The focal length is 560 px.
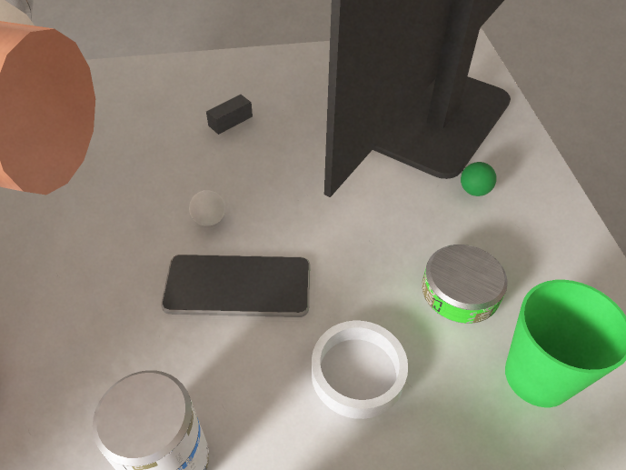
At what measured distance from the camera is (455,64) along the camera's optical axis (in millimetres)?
708

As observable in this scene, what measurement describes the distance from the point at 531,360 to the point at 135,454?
1.084 feet

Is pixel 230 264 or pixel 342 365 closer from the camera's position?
pixel 342 365

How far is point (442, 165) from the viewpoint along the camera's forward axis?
2.430 ft

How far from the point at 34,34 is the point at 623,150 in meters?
1.747

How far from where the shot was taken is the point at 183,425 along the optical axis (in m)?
0.416

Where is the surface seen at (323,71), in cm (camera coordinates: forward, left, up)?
(89.0, -1.7, 25.9)

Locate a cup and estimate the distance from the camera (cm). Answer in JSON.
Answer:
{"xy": [568, 337], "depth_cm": 55.1}

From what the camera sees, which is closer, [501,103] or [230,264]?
[230,264]

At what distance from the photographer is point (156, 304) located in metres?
0.610

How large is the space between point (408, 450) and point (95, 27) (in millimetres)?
2087

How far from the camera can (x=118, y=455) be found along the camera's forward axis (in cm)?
40.0

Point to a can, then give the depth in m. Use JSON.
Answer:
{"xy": [463, 284], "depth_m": 0.590}

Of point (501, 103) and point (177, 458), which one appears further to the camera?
point (501, 103)

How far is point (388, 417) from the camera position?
534 millimetres

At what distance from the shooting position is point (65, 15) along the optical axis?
7.112 ft

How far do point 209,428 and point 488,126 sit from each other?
545 millimetres

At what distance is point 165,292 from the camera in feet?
2.003

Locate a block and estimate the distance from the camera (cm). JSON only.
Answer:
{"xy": [229, 114], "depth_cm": 78.0}

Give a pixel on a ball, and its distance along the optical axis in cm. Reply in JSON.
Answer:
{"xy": [478, 178], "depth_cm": 68.8}

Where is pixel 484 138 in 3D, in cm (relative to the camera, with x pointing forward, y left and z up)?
(78.3, -23.7, 13.3)
